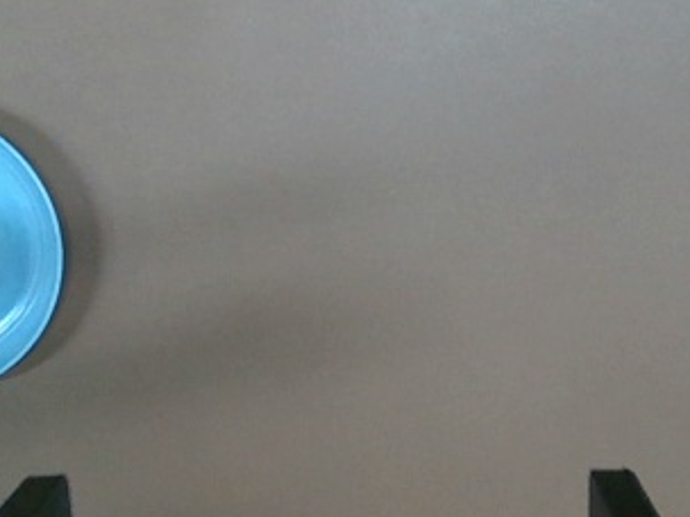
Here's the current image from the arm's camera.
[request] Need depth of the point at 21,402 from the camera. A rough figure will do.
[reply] about 63 centimeters
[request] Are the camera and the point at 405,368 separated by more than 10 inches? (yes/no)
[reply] yes
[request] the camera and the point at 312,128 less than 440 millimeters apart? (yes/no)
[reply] no
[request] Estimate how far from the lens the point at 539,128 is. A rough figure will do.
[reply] about 58 centimeters
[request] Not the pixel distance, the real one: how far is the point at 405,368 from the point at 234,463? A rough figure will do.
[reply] about 14 centimeters
